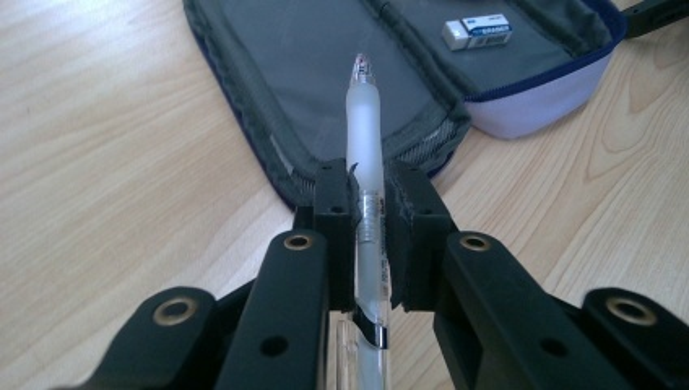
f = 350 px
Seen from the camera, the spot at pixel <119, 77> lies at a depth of 0.219 meters.
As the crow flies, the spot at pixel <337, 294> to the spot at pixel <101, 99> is 0.207 meters.
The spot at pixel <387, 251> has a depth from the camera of 0.099 meters.
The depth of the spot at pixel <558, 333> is 0.053 meters.
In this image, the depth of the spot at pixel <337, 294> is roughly 0.085 meters.
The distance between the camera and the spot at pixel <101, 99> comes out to 0.210 meters.
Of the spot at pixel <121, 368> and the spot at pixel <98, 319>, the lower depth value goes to the spot at pixel <121, 368>.
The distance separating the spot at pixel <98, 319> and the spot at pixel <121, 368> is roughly 0.138 meters.
